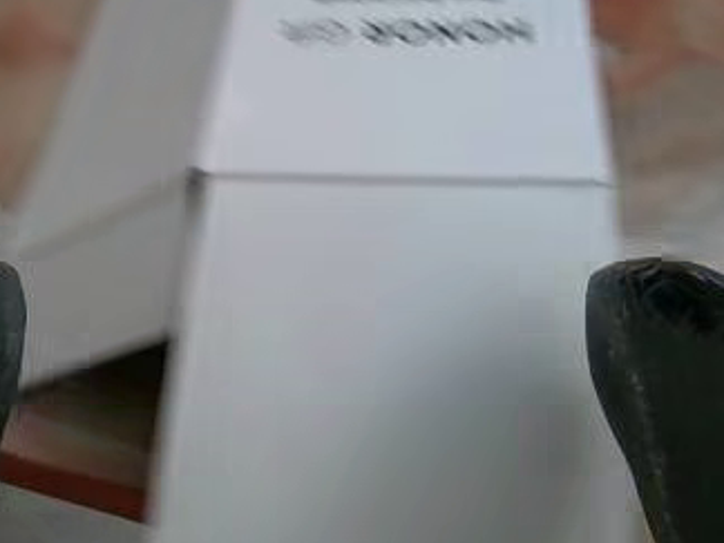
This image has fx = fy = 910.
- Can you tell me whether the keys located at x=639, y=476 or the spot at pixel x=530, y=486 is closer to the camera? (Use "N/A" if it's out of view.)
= N/A
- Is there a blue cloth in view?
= No.
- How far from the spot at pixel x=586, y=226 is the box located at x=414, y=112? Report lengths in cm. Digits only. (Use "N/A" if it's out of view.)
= 3.1
